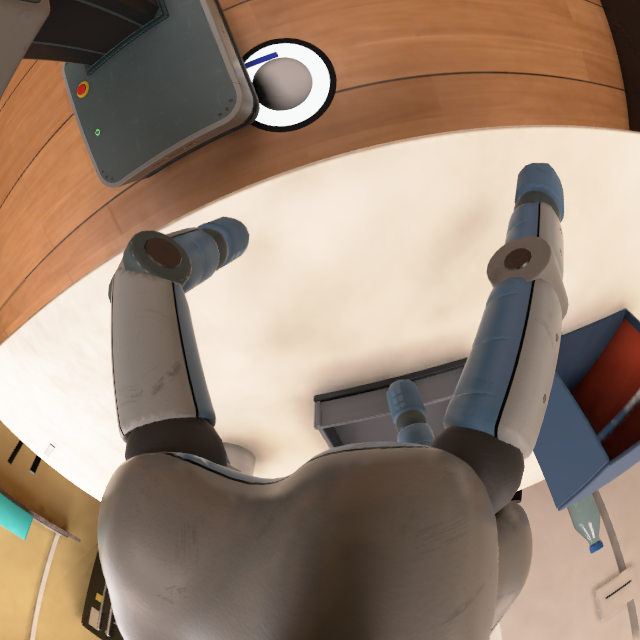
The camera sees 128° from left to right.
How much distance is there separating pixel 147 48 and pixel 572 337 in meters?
0.953

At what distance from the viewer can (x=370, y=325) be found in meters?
0.216

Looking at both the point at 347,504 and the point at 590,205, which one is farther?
the point at 590,205

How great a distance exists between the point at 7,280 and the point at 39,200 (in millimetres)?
713

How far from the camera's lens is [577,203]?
0.149 meters

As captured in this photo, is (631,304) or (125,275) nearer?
(125,275)

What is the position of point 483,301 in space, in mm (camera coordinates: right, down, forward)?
(130, -15, 203)

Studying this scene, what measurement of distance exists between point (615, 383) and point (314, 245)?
1.232ft

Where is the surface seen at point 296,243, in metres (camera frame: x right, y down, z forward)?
(-0.015, -0.049, 0.179)

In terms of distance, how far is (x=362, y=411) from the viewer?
23.2cm

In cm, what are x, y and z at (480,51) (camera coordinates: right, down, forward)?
(51.0, -85.4, 51.9)

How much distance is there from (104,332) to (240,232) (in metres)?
0.207

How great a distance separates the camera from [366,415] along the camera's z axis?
22.7 cm

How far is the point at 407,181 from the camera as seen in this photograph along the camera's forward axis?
0.155 metres

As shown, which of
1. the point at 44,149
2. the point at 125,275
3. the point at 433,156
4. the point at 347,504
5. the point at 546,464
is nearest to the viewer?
the point at 347,504

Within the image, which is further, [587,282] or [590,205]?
[587,282]

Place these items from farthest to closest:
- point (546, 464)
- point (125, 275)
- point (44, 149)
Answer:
point (44, 149), point (546, 464), point (125, 275)

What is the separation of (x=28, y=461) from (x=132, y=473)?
3371 millimetres

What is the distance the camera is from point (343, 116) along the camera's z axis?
27.45 inches

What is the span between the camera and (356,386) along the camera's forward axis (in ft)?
0.832

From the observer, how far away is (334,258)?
0.185 metres

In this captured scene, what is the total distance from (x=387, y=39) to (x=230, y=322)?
929 mm

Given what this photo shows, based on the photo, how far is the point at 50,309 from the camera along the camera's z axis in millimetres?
207
